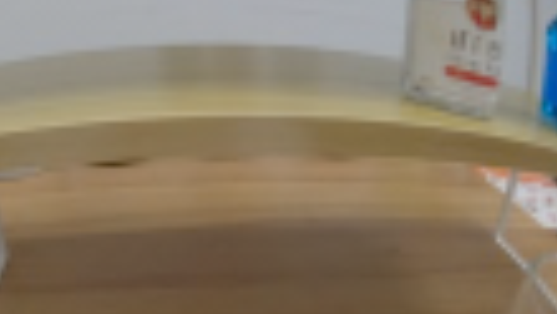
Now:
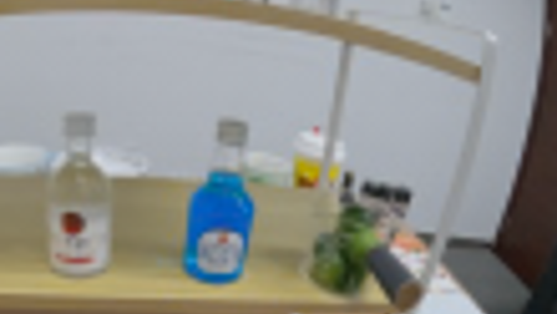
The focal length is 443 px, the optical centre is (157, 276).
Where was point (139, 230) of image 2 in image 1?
hidden
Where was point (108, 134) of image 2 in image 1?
hidden
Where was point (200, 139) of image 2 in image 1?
hidden
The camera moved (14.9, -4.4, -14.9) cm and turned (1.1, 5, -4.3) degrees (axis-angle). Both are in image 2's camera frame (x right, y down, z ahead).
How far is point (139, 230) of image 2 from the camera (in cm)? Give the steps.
In image 1: hidden, so can't triangulate
Depth ~ 33.2 cm
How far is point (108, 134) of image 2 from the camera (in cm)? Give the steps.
In image 1: hidden, so can't triangulate
Depth ~ 200.6 cm
